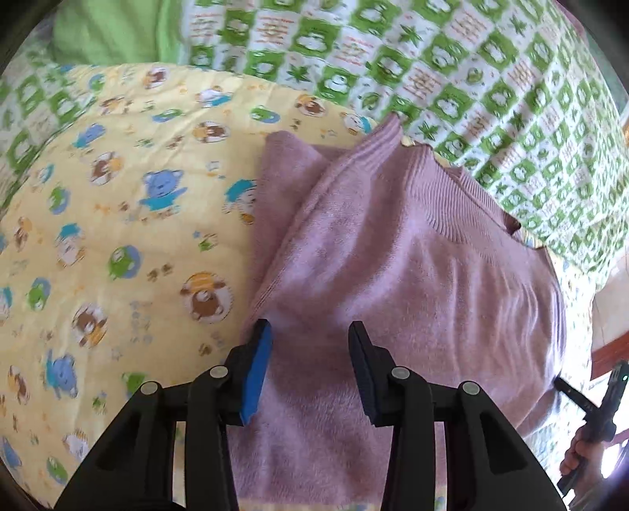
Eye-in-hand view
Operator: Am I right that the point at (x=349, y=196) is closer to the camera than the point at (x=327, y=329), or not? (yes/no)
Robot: no
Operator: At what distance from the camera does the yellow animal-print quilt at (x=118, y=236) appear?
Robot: 120 millimetres
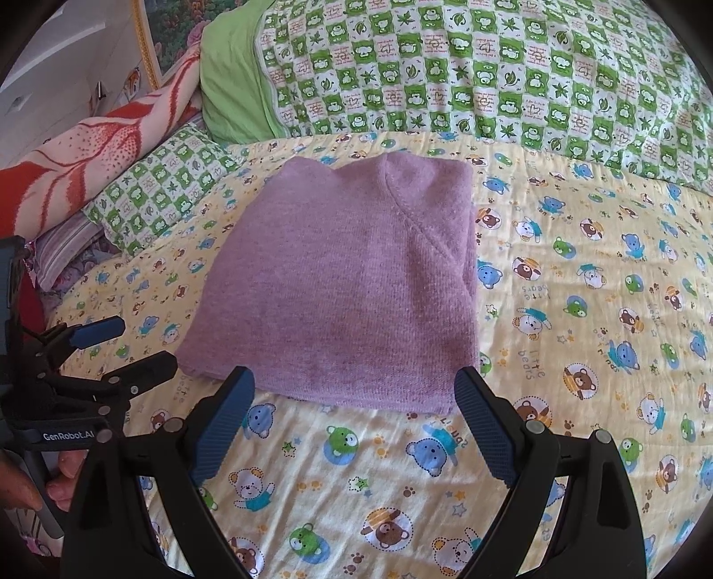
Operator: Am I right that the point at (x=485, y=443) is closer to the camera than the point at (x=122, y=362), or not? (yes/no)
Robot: yes
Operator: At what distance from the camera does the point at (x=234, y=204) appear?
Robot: 436 millimetres
